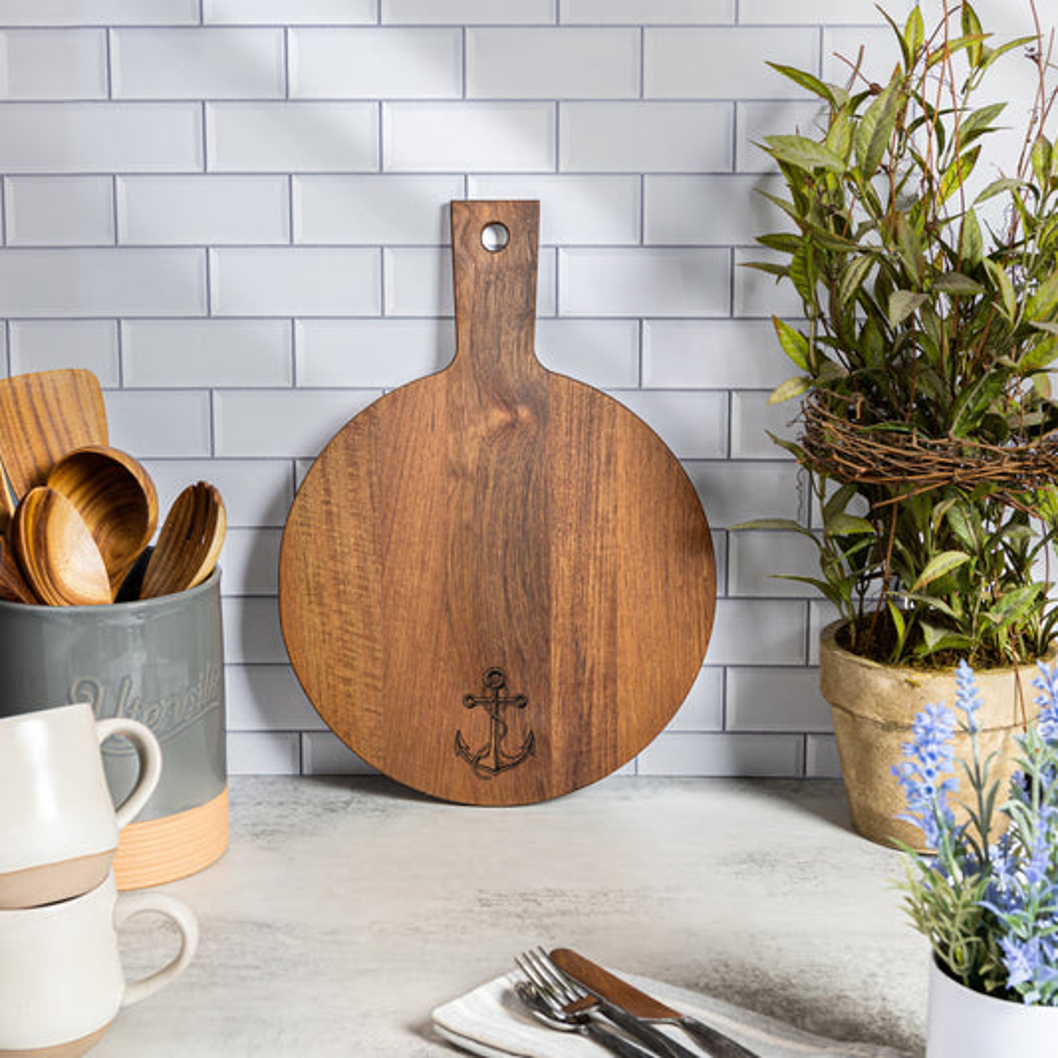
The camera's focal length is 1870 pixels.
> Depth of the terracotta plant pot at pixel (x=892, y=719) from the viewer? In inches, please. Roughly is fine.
approx. 51 inches
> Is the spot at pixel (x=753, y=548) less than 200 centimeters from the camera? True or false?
true
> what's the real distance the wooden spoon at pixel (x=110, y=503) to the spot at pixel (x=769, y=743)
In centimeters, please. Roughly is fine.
approx. 54 centimeters
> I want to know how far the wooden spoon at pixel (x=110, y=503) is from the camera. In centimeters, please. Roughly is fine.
approx. 131 centimeters
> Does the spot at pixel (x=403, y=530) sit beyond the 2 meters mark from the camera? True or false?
false
